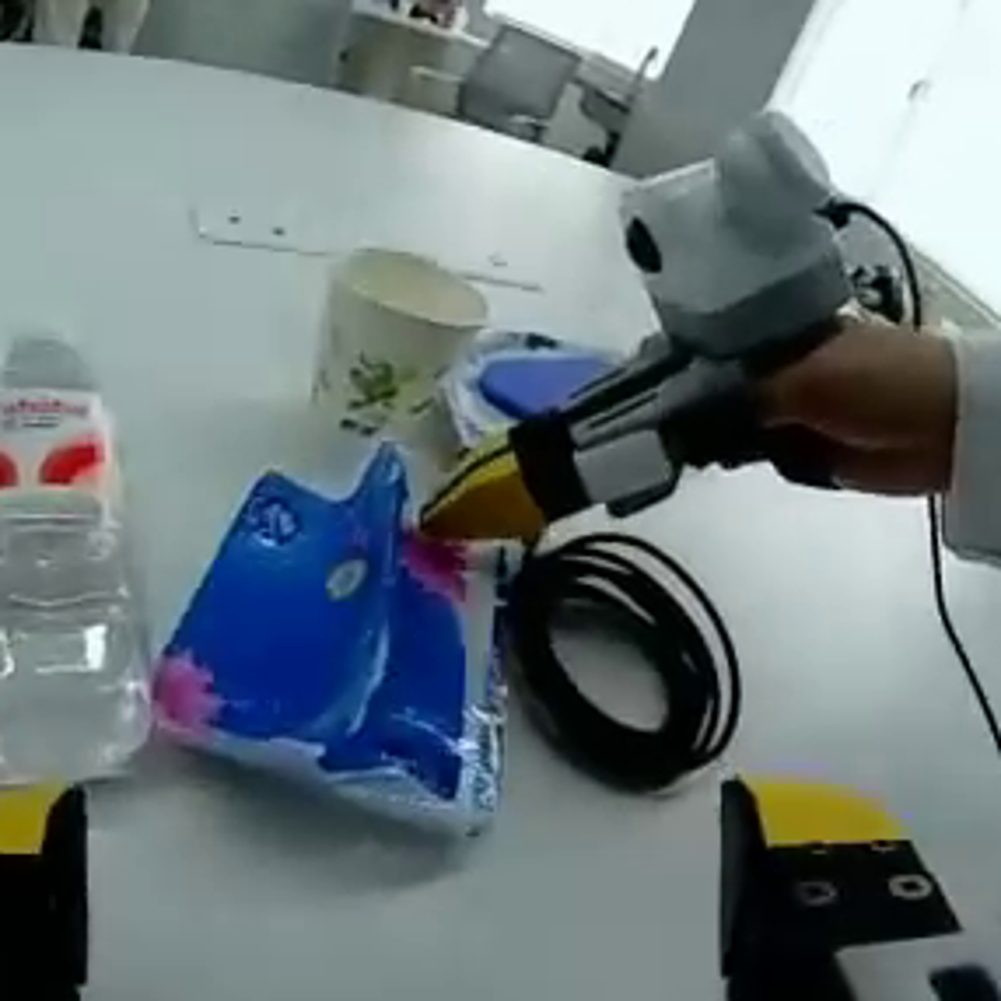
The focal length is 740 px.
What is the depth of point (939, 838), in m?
0.26
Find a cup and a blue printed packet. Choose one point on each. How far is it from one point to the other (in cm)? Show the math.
Cup: at (400, 320), depth ≈ 29.0 cm
Blue printed packet: at (330, 659), depth ≈ 22.4 cm
Difference across the image ≈ 12.0 cm
Depth difference = 29.0 − 22.4 = 6.6 cm
Straight-line distance = √(difference across the image² + depth difference²) = √(12.0² + 6.6²) = 13.7 cm
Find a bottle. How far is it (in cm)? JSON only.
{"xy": [50, 635], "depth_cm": 17.3}
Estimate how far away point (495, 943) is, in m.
0.19
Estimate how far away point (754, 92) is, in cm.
245.1
